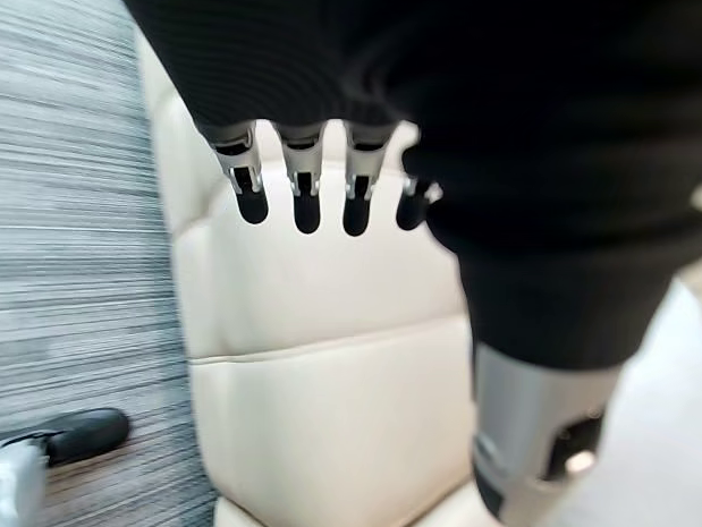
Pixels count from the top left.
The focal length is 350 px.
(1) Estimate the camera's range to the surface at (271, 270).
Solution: Maybe 35.2 cm.
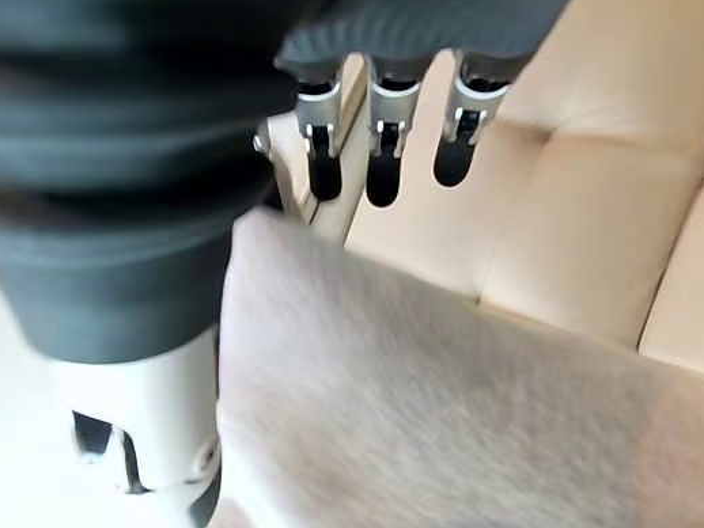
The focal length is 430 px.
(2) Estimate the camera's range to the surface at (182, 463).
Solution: Maybe 8.0 cm.
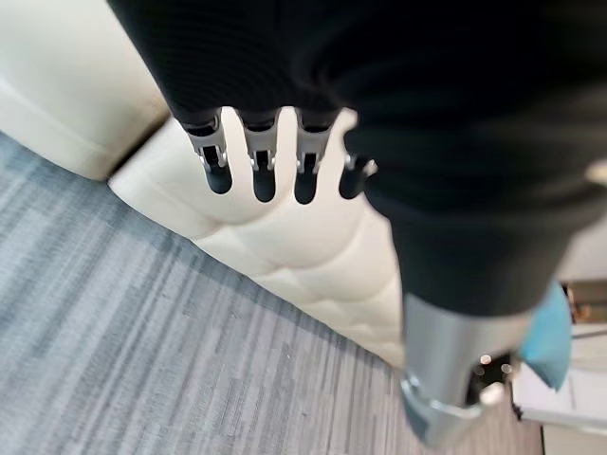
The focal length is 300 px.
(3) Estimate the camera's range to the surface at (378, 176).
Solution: Maybe 6.7 cm.
